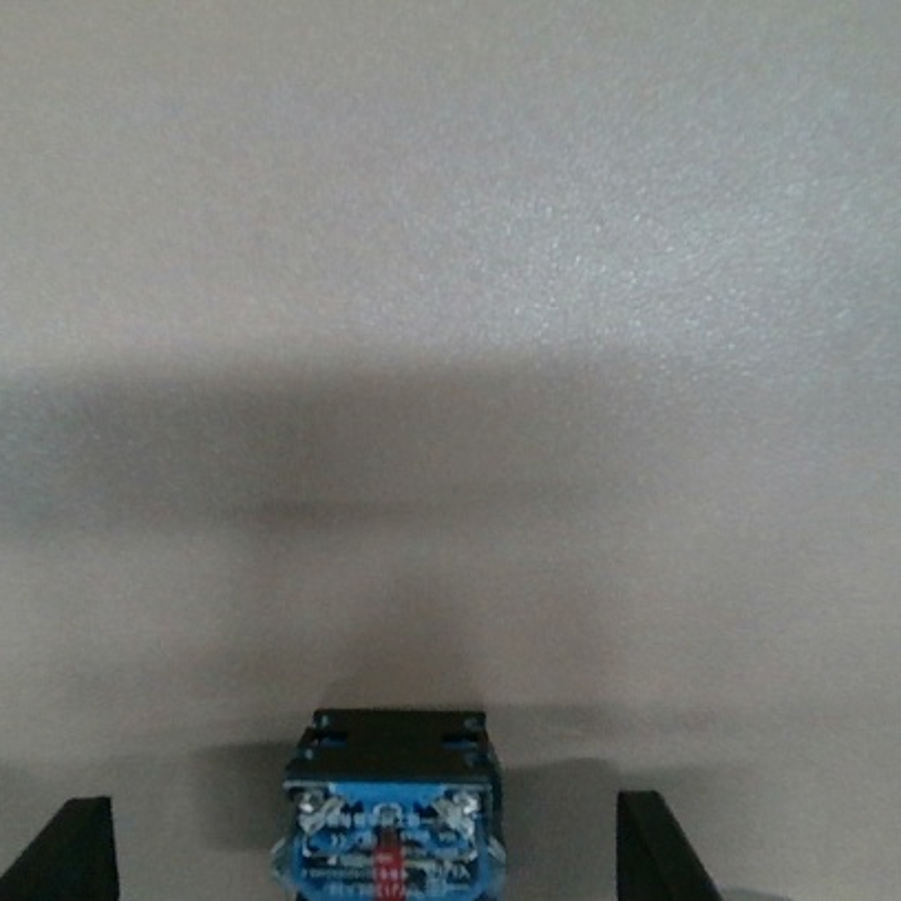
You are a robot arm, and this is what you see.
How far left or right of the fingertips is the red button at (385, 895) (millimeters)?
5 mm to the right
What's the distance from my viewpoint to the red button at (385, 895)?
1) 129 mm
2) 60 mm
1) 129 mm
